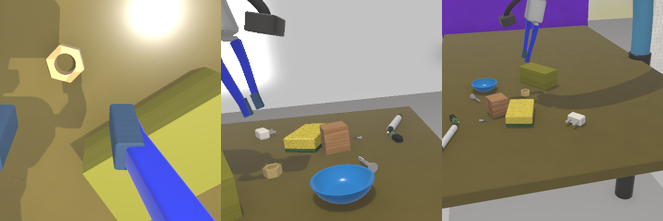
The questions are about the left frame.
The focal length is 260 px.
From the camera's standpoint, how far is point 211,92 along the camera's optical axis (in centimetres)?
17.3

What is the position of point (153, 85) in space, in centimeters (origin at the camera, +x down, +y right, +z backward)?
(-2.0, 3.5, -21.7)

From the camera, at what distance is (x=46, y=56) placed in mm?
203

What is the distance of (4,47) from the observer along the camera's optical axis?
0.653 feet

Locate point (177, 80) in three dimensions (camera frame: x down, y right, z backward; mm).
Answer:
(-25, 54, -216)

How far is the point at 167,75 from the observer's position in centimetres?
21.5

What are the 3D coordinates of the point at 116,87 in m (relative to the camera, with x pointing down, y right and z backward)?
(-0.019, 0.005, -0.215)

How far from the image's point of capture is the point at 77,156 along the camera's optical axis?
234 millimetres

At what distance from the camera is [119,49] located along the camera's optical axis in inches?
8.08

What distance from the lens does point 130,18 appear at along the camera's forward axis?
198 mm

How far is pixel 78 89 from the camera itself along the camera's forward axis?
0.702 feet

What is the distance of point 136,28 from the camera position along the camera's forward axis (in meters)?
0.201
